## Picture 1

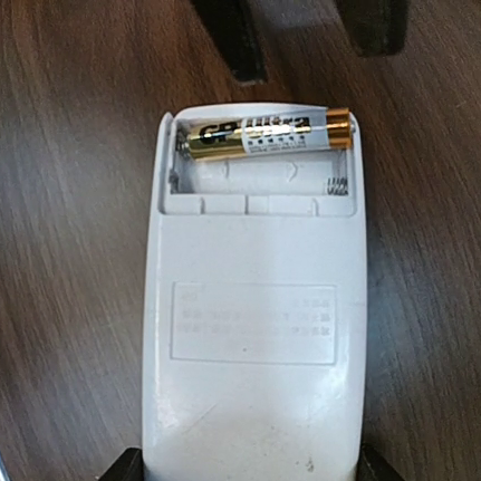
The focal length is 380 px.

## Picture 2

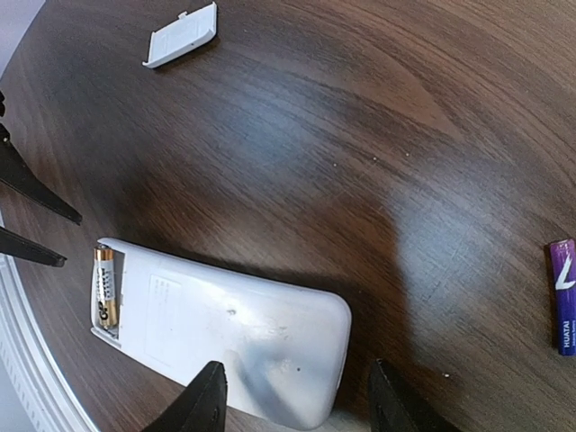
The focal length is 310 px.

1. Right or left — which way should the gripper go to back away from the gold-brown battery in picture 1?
Left.
